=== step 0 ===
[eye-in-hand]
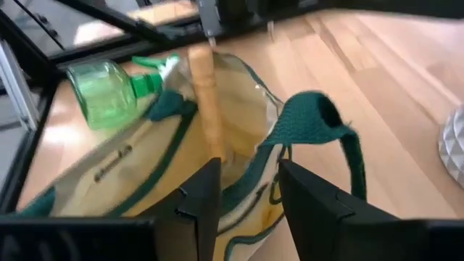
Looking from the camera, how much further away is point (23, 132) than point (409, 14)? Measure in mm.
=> Roughly 230 millimetres.
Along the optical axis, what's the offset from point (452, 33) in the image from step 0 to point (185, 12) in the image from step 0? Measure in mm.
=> Roughly 135 millimetres.
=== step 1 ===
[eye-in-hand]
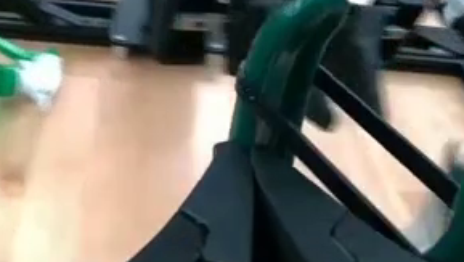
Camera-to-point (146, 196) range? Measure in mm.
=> Roughly 439 millimetres.
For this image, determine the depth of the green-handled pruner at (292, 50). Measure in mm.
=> Roughly 106 millimetres.
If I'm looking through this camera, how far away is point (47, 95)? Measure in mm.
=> Roughly 491 millimetres.
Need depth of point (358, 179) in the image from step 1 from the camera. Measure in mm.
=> Roughly 498 millimetres.
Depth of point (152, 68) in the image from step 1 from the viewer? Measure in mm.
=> Roughly 564 millimetres.
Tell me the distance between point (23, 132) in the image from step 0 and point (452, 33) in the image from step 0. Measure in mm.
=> Roughly 667 millimetres.
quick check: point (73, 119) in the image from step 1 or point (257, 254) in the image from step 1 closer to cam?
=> Point (257, 254) in the image from step 1.
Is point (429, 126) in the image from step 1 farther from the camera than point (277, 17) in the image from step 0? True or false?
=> True.
